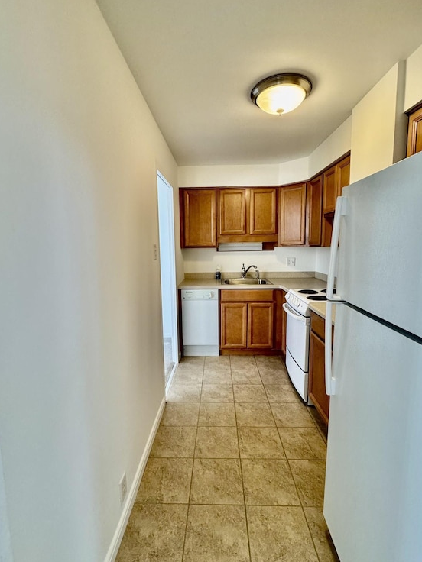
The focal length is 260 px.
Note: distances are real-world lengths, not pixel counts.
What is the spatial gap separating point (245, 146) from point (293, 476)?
288 cm

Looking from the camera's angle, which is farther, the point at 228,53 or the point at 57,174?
the point at 228,53

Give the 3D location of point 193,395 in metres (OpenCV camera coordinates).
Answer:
(-0.17, 1.09, 2.53)

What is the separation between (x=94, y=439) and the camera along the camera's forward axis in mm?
1034

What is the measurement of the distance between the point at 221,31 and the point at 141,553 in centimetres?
250

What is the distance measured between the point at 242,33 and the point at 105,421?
75.9 inches

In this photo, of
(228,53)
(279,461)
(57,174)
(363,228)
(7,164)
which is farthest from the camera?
(279,461)

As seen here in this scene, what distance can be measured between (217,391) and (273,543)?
135 centimetres

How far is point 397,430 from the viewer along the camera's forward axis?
2.57 feet

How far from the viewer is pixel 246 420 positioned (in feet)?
7.13

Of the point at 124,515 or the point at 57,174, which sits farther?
the point at 124,515

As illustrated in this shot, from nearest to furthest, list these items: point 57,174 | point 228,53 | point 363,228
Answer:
point 57,174 → point 363,228 → point 228,53

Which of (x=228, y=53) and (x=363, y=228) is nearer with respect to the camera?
(x=363, y=228)

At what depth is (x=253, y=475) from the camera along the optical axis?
1.66 m

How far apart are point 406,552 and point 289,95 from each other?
214cm

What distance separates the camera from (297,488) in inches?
62.0

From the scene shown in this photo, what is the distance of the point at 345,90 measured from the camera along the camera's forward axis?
1760 mm

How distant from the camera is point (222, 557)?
1230 mm

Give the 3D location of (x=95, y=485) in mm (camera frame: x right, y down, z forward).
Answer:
(-450, 791, 1037)

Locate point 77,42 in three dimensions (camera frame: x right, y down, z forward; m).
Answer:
(-0.48, -0.87, 0.92)

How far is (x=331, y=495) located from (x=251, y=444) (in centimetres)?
75

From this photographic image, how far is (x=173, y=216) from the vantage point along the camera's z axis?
3062mm

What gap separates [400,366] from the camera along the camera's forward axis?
2.53 ft
